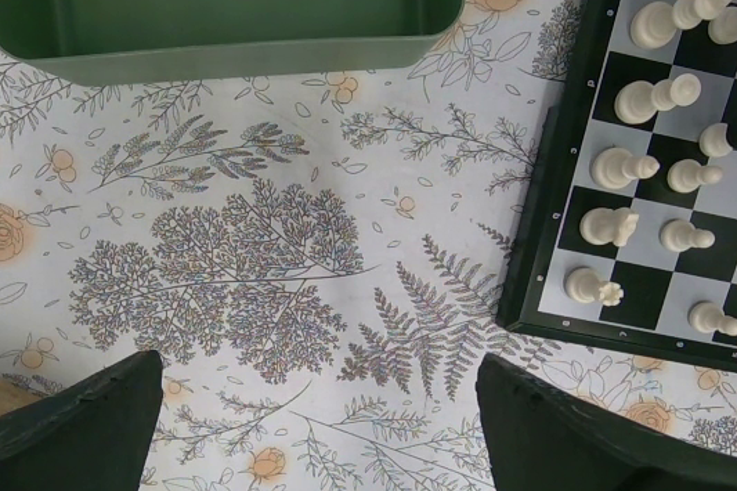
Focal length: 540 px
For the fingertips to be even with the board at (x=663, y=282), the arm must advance 4.0 in.
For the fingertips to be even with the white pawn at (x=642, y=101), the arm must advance 5.8 in.
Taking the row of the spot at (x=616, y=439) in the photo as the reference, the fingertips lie above it.
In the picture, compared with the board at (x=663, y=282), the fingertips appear lower.
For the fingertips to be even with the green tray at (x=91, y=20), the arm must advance 7.2 in.
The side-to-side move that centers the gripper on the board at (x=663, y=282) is 6.9 in right.
